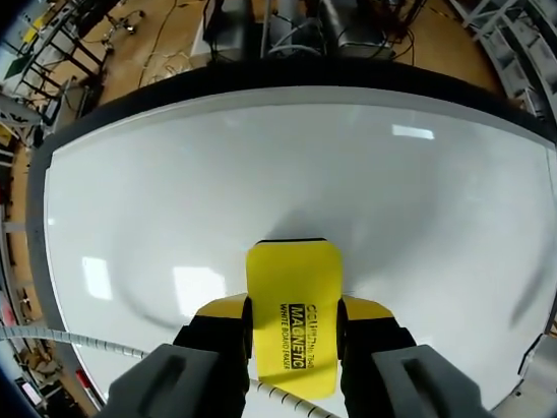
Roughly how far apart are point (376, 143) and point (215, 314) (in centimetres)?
14.7

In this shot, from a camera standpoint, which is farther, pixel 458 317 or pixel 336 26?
pixel 336 26

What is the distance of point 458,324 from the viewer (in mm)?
130

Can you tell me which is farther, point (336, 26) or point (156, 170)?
point (336, 26)

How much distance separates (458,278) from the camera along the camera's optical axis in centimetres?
13.2

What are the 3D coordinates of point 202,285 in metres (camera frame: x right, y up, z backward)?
(-0.057, -0.057, -0.146)

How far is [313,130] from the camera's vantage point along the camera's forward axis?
14.3cm

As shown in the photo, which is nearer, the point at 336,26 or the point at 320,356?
the point at 320,356

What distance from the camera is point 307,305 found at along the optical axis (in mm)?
93

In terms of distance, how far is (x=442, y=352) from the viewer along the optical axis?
0.426 feet

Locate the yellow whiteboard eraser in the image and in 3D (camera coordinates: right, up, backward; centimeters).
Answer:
[292,293], at (0.6, -3.9, -9.5)

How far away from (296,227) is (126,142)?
17.0 centimetres

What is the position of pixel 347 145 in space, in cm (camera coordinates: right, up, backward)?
(4.8, 4.5, -14.2)

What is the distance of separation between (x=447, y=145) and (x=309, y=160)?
125 mm

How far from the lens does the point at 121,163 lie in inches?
6.08

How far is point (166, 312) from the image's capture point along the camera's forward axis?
14.7cm

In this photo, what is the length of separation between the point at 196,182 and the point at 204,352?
4.71 inches

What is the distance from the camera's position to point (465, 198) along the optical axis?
0.438 feet
